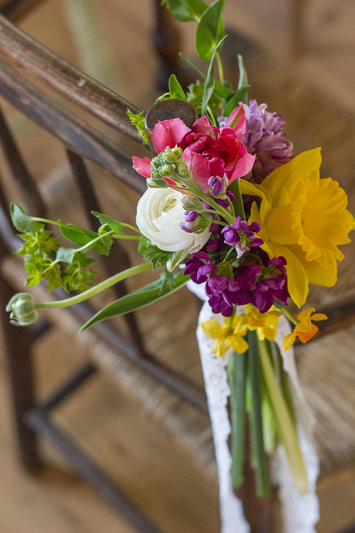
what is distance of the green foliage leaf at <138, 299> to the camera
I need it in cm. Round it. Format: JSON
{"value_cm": 63}

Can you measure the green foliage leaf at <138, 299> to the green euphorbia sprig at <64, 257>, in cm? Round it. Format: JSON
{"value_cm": 6}

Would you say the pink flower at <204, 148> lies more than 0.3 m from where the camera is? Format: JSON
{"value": true}

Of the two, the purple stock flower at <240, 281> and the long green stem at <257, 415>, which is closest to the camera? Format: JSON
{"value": "purple stock flower"}

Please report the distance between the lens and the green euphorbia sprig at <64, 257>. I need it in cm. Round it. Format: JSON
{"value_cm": 62}

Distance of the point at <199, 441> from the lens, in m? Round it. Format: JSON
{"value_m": 0.88}

